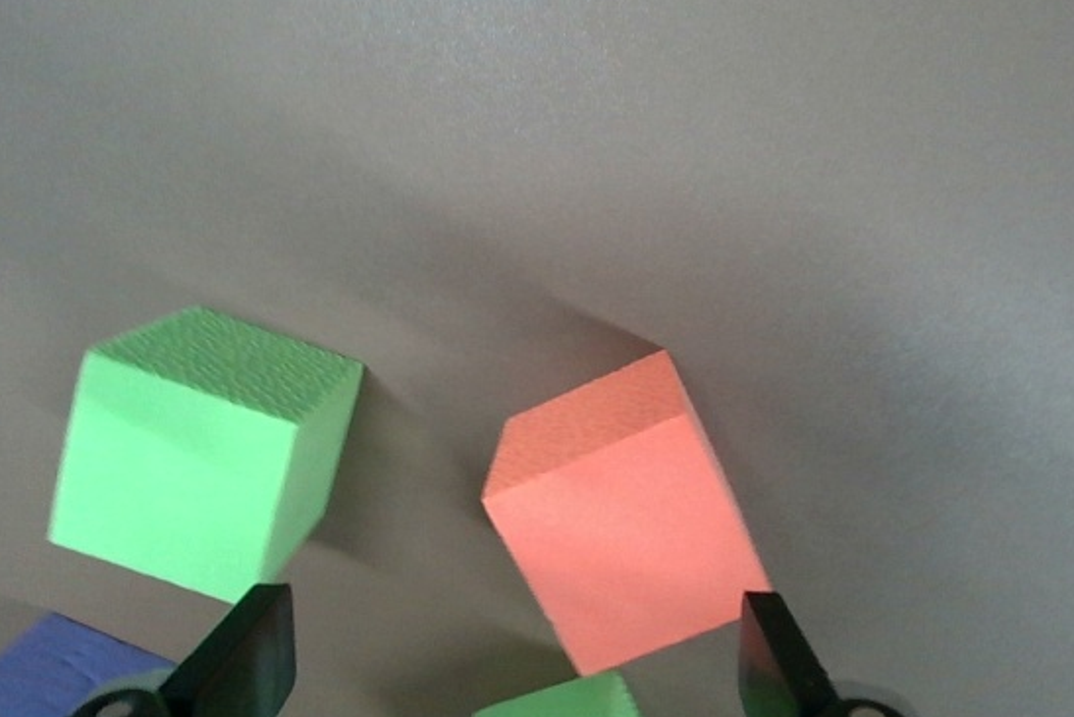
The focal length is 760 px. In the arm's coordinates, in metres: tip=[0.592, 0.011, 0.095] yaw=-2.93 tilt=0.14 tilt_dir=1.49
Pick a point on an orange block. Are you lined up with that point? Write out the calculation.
Orange block: at (609, 499)
Going straight down, the gripper lands at: (531, 549)
Error right in the image ≈ 0.020 m
Error up in the image ≈ 0.013 m
Image right, in the arm's axes = (cos(yaw), sin(yaw)) = (cos(-2.93), sin(-2.93)) = (-0.978, -0.210)
Image up, in the arm's axes = (-sin(yaw), cos(yaw)) = (0.210, -0.978)
Move = error right · image right + error up · image up = 0.020 · (-0.978, -0.210) + 0.013 · (0.210, -0.978) = (-0.017, -0.017) m
Goal = tip + move = (0.592, 0.011) + (-0.017, -0.017) = (0.575, -0.006) m
Distance to move = √((-0.017)² + (-0.017)²) = 0.024 m
Lined up (within 0.02 m)? 0.024 ≥ 0.02, so no
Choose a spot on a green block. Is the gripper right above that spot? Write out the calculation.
Green block: at (209, 425)
Going straight down, the gripper lands at: (531, 549)
Error right in the image ≈ -0.081 m
Error up in the image ≈ 0.035 m
Image right, in the arm's axes = (cos(yaw), sin(yaw)) = (cos(-2.93), sin(-2.93)) = (-0.978, -0.210)
Image up, in the arm's axes = (-sin(yaw), cos(yaw)) = (0.210, -0.978)
Move = error right · image right + error up · image up = -0.081 · (-0.978, -0.210) + 0.035 · (0.210, -0.978) = (0.087, -0.017) m
Goal = tip + move = (0.592, 0.011) + (0.087, -0.017) = (0.679, -0.006) m
Distance to move = √(0.087² + (-0.017)²) = 0.089 m
Lined up (within 0.02 m)? 0.089 ≥ 0.02, so no
